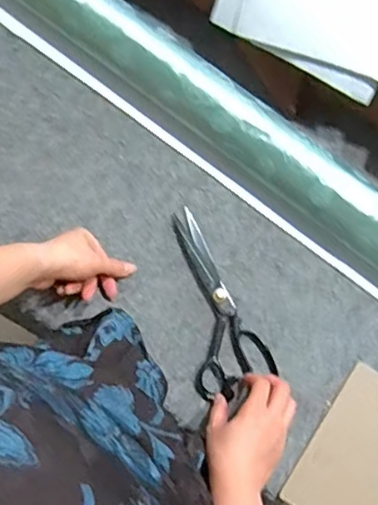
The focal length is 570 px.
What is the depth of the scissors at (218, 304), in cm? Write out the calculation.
Edges: (185, 206), (277, 375)
Actual size parallel to the image plane ≈ 23.9 cm
Apparent size = √((277 − 185)² + (375 − 206)²) = 192 px
Depth = focal length × actual size ÷ apparent size = 570 × 23.9 ÷ 192 = 71.0 cm
